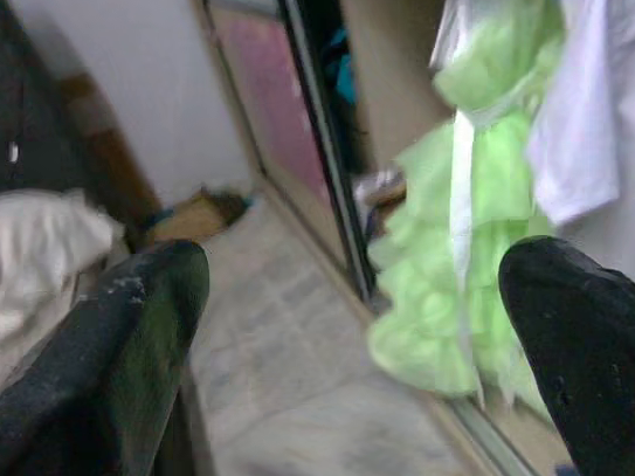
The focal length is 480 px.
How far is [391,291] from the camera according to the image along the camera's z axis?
71.4 centimetres

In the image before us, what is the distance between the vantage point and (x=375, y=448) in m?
0.88

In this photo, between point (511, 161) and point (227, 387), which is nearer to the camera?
point (511, 161)

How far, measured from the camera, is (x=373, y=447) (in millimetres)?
882

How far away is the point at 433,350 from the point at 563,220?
369mm

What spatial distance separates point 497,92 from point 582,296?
548 millimetres

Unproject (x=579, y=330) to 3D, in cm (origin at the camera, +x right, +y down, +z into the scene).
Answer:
(4.0, 1.4, 7.3)

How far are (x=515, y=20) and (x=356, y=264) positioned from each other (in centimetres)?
57.6

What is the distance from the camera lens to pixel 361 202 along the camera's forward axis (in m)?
0.96

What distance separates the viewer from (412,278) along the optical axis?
2.245ft

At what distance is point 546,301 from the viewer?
82 mm

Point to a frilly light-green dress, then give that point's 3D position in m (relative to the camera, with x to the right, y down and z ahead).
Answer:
(462, 236), at (0.187, -0.001, 0.612)

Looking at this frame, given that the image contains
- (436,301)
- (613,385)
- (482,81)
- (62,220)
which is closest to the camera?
(613,385)

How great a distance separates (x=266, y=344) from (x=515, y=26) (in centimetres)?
86.9

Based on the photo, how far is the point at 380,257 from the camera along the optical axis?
2.569ft

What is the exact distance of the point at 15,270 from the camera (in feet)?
2.63

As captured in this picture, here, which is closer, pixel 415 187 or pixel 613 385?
pixel 613 385

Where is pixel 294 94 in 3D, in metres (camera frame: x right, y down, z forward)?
(-0.044, -0.271, 0.895)
